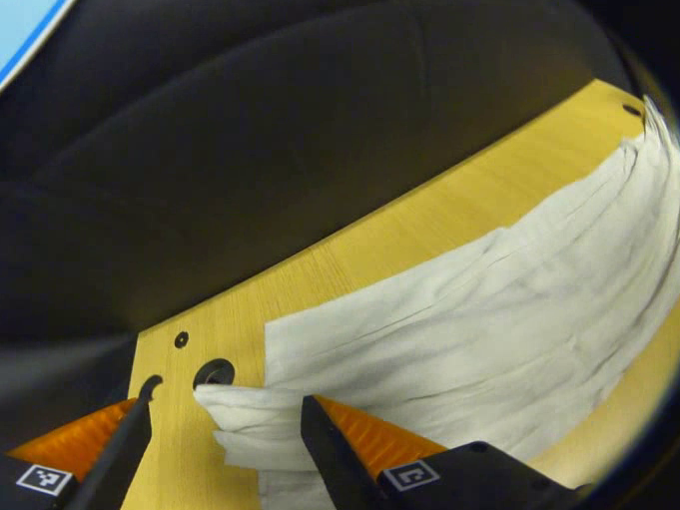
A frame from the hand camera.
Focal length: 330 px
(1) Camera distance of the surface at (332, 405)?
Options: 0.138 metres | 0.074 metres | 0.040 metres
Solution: 0.138 metres
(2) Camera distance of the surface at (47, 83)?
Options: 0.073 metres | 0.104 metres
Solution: 0.104 metres
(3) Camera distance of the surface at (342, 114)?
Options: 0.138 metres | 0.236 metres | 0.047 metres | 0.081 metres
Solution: 0.236 metres
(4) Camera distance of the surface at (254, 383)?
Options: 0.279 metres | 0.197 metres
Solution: 0.279 metres
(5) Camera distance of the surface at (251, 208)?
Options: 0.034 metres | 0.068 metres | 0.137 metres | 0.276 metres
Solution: 0.276 metres
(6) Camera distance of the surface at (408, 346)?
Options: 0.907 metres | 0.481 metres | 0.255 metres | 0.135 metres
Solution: 0.255 metres
